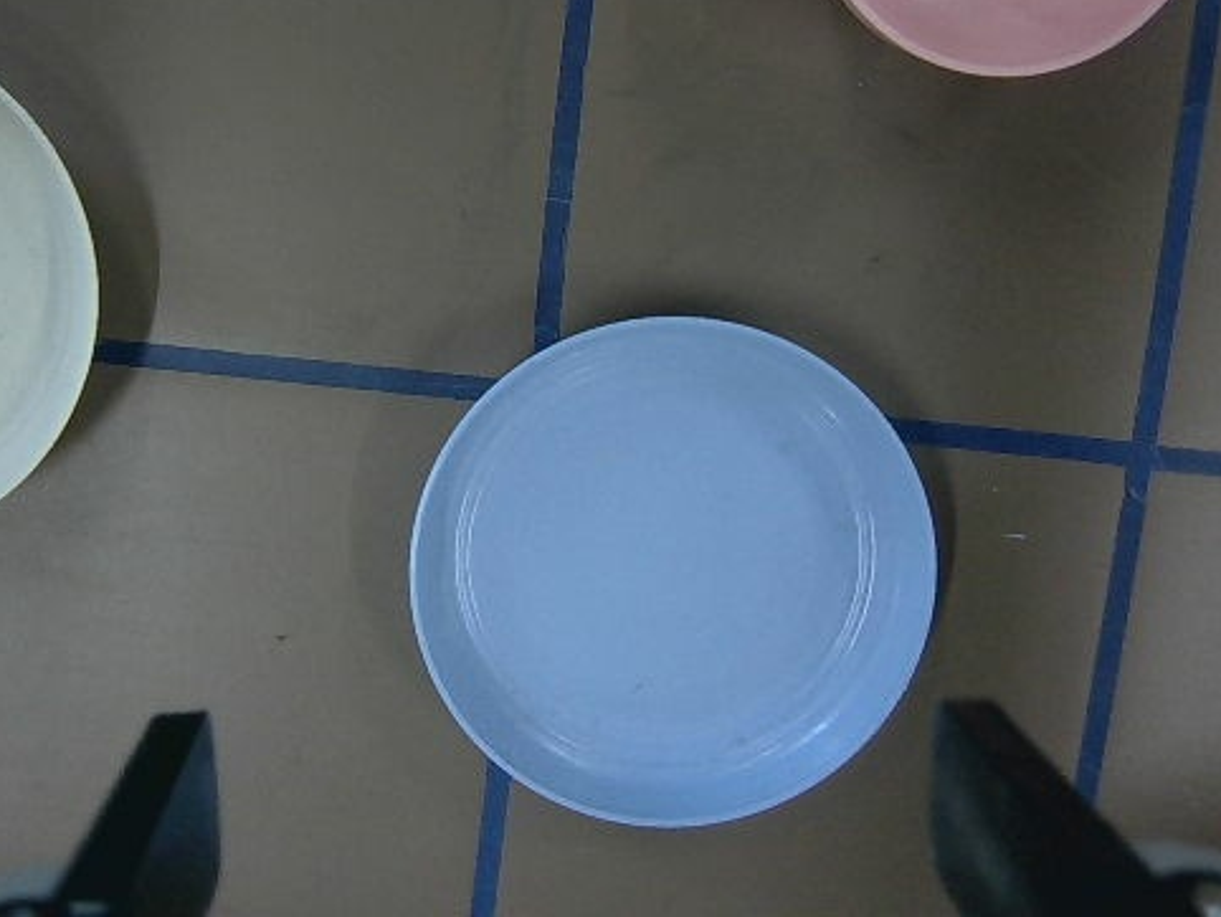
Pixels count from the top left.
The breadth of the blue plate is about 19.9 centimetres.
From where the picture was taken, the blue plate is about 46.8 centimetres away.
